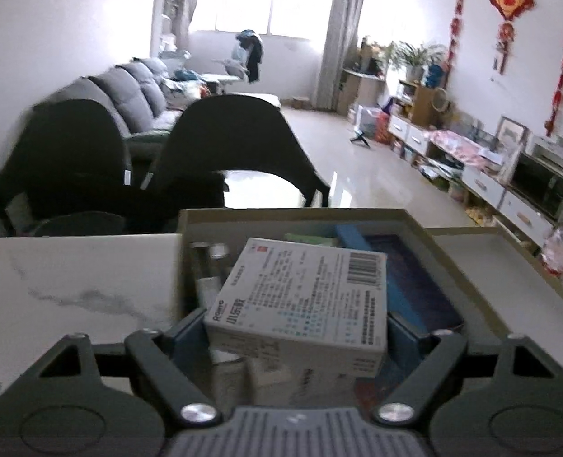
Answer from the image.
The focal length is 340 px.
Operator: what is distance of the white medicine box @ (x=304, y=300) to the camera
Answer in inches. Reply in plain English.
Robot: The camera is 5.2 in from the white medicine box @ (x=304, y=300).
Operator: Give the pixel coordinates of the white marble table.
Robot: (x=60, y=282)
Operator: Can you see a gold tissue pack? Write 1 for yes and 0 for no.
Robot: 0
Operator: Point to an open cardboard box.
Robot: (x=295, y=216)
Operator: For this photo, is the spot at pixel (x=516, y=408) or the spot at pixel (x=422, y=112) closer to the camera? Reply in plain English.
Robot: The spot at pixel (x=516, y=408) is closest.
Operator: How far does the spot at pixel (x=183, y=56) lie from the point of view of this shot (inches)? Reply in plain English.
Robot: The spot at pixel (x=183, y=56) sits about 129.0 in away.
